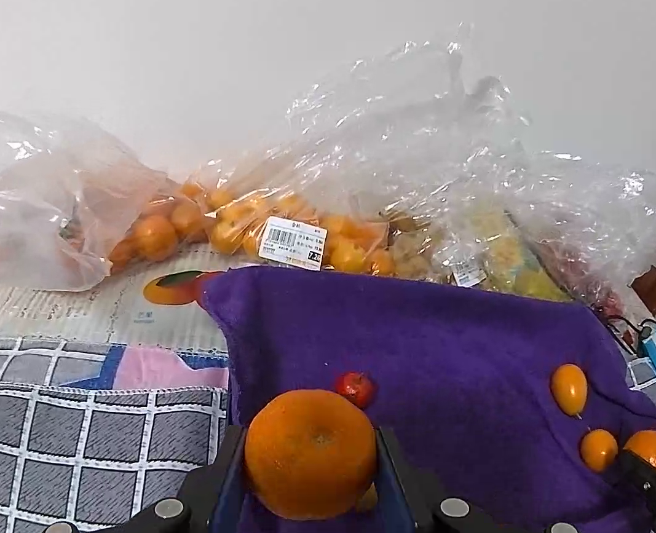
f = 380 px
farther from lens, the spot at (471, 109) or the spot at (98, 398) ... The spot at (471, 109)
farther item, the spot at (37, 383) vs the spot at (494, 390) ... The spot at (494, 390)
distance from camera to the spot at (47, 368) ... 0.198 meters
distance camera to the spot at (580, 275) ... 0.328 meters
the spot at (574, 230) depth estimate ... 0.314 meters
